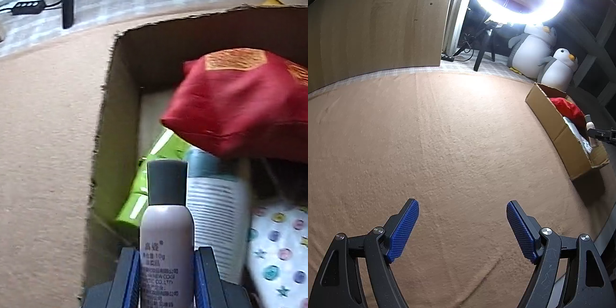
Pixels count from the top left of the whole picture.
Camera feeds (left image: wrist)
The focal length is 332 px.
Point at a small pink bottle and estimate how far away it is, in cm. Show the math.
Location: (166, 271)
Endpoints: (140, 257), (194, 257)
Span in the image = 194 - 140 = 54 px
Physical span ≈ 1.9 cm
Depth = focal length * physical span / span in the image = 332 * 1.9 / 54 = 11.7 cm
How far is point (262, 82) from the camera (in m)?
0.17
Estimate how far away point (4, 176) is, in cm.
27.9
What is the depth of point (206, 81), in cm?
18.0
